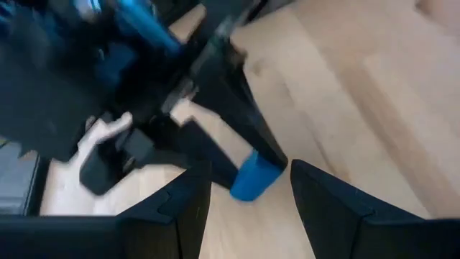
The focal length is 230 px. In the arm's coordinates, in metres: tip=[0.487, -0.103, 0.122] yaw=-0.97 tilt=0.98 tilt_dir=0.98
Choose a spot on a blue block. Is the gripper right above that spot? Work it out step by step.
Blue block: at (259, 173)
Spot straight below the gripper: (311, 215)
Gap right in the image ≈ -0.007 m
Gap up in the image ≈ 0.009 m
Image right, in the arm's axes = (cos(yaw), sin(yaw)) = (cos(-0.97), sin(-0.97)) = (0.565, -0.825)
Image up, in the arm's axes = (-sin(yaw), cos(yaw)) = (0.825, 0.565)
Move = gap right * image right + gap up * image up = -0.007 * (0.565, -0.825) + 0.009 * (0.825, 0.565) = (0.003, 0.011) m
New position = tip + move = (0.487, -0.103) + (0.003, 0.011) = (0.490, -0.092) m
Distance to move = sqrt(0.003^2 + 0.011^2) = 0.011 m
Lined up (within 0.02 m)? 0.011 < 0.02, so yes
